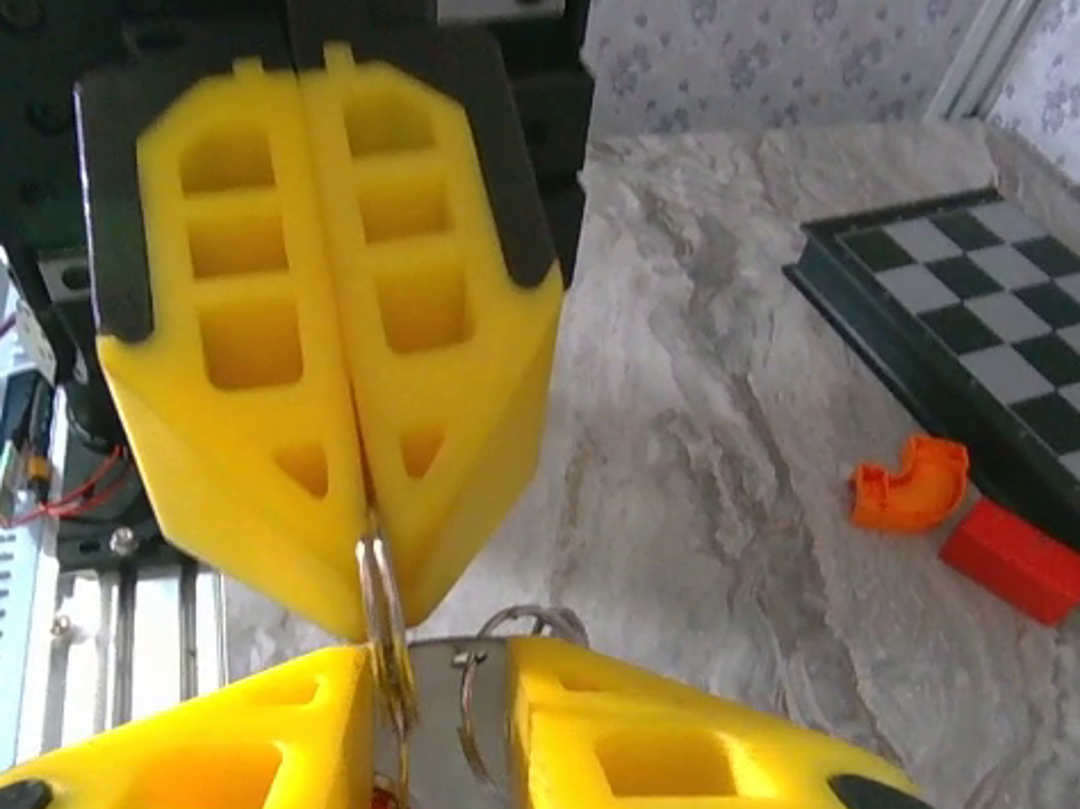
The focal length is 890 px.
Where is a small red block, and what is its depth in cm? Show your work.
Pixel: (999, 550)
Edges: (999, 594), (1038, 530)
Size in the image = √((1038 − 999)² + (594 − 530)²) = 75 px
Real size ≈ 3.9 cm
Depth = focal length × real size ÷ size in the image = 890 × 3.9 ÷ 75 = 46.3 cm
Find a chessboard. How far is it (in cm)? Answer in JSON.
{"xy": [1008, 345], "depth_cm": 54.8}
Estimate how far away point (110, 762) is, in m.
0.068
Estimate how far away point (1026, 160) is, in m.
0.789
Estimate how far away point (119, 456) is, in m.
0.483
